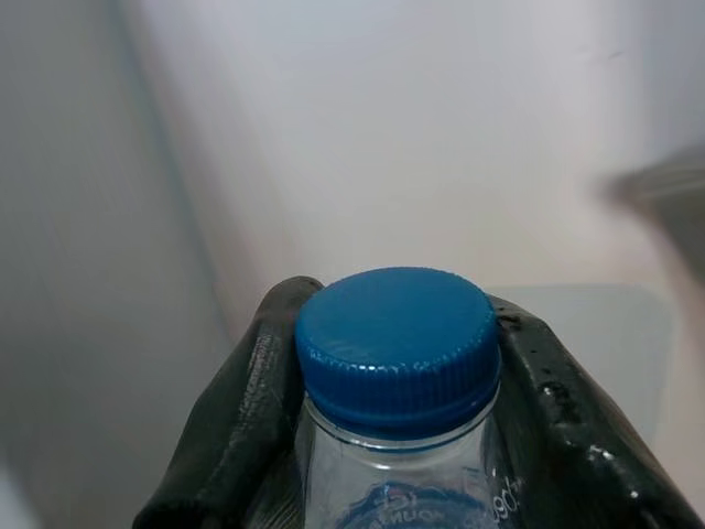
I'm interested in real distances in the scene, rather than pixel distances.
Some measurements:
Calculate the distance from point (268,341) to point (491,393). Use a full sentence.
distance from point (268,341) to point (491,393) is roughly 36 mm
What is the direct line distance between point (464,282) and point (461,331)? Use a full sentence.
The segment joining point (464,282) and point (461,331) has a length of 14 mm.
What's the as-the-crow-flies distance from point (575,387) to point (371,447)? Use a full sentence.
The distance of point (575,387) from point (371,447) is about 30 mm.
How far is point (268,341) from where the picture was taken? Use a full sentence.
Point (268,341) has a depth from the camera of 70 mm.
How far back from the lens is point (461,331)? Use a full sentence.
The picture puts point (461,331) at a depth of 66 mm.
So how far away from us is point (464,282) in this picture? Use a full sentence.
Point (464,282) lies at roughly 78 mm from the camera.
